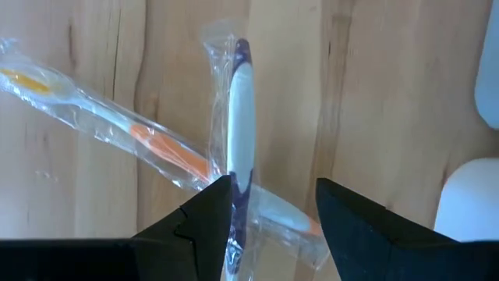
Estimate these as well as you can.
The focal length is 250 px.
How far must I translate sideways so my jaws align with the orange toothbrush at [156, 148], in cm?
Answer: Left 6.2 cm.
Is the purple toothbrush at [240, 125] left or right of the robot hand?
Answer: Left.
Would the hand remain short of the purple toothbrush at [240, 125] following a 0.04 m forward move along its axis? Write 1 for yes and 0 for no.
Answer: 0
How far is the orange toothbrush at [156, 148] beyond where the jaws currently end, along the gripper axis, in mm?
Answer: Around 30 mm.
